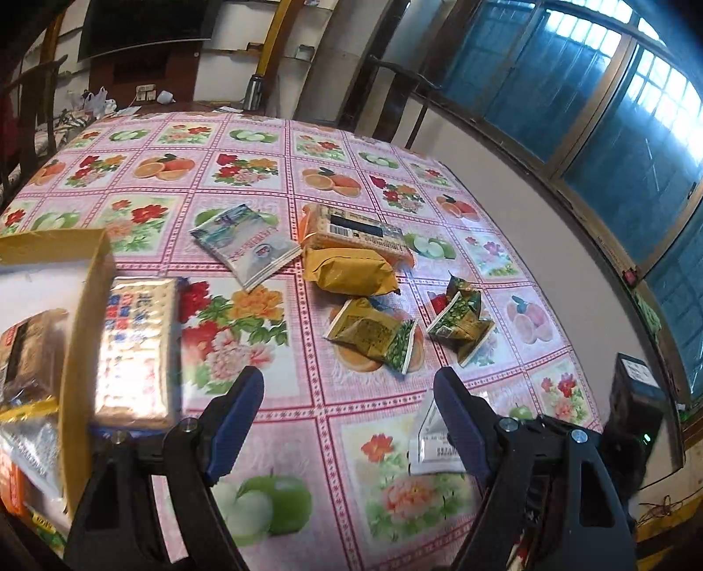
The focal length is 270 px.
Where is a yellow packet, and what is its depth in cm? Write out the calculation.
Position in the image: (340, 270)
Edges: (303, 272), (394, 272)
Size in pixels = 394 − 303 = 91 px
Actual size ≈ 7.3 cm
Distance from the camera = focal length × actual size ÷ size in pixels = 270 × 7.3 ÷ 91 = 21.7 cm
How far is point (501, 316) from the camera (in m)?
0.300
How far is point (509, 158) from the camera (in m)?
0.987
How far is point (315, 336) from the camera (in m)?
0.201
